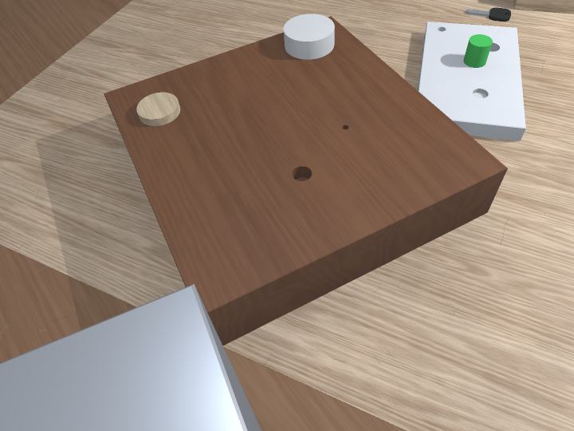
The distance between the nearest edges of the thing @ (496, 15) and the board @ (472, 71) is 3.2cm.
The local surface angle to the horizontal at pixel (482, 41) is 0 degrees.
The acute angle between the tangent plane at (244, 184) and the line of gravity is 90 degrees.
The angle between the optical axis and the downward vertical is 38 degrees.
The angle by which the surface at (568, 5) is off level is 90 degrees.
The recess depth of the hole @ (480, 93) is 0.4cm.
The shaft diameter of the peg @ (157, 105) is 2.9cm.
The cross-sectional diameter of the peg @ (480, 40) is 1.8cm.
